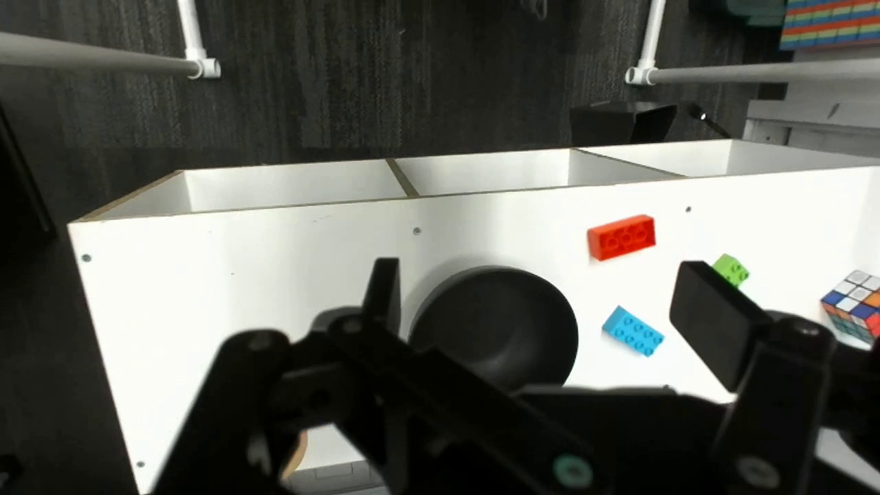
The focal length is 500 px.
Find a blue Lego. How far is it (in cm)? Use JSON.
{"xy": [628, 328], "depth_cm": 56.3}
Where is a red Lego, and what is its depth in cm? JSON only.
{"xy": [624, 236], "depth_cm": 53.1}
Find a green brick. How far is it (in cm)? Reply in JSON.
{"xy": [729, 262], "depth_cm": 57.6}
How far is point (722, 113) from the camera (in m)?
1.473
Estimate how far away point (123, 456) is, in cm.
144.4
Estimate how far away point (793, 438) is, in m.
0.074
